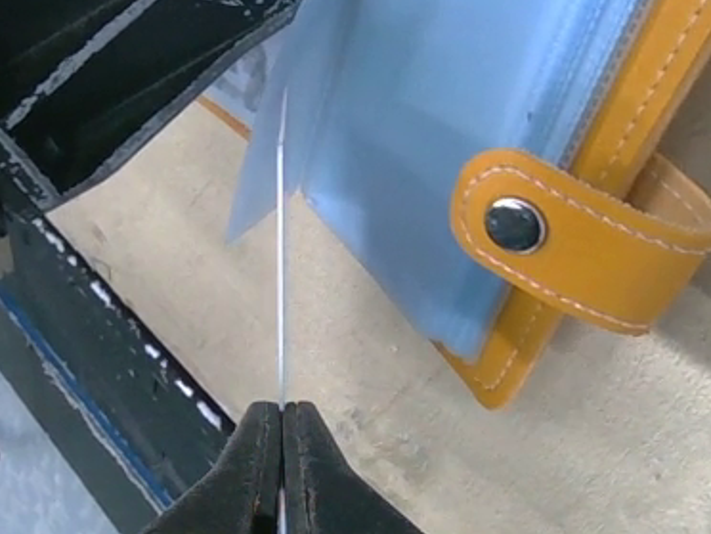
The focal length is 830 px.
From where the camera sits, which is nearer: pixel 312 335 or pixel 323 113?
pixel 323 113

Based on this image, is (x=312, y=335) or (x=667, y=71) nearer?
(x=667, y=71)

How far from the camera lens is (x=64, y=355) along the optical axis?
0.359m

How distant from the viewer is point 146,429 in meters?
0.323

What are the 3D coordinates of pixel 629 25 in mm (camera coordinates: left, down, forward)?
(-42, -37, 136)

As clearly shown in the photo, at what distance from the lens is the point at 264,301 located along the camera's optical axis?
25.0 cm

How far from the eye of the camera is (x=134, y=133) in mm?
175

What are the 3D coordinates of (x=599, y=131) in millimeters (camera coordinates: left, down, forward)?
(-40, -22, 144)

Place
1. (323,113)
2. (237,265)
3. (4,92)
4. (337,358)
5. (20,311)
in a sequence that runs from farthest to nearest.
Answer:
(20,311), (237,265), (337,358), (323,113), (4,92)

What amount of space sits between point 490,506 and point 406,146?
96 millimetres

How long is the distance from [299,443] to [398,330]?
100mm

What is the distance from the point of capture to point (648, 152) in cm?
14.2

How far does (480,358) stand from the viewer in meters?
0.171

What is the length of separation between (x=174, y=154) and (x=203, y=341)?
2.53 inches

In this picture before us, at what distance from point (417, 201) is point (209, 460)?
0.166 m

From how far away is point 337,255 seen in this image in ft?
0.731

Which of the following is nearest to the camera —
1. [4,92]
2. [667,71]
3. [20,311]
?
[667,71]

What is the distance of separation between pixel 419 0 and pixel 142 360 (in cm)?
19.3

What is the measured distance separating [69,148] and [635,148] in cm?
11.0

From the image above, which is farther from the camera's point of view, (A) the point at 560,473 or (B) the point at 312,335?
(B) the point at 312,335

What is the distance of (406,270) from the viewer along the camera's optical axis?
173 mm

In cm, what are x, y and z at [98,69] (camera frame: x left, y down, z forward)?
(5.3, -4.0, 16.8)

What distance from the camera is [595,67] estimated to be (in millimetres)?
139
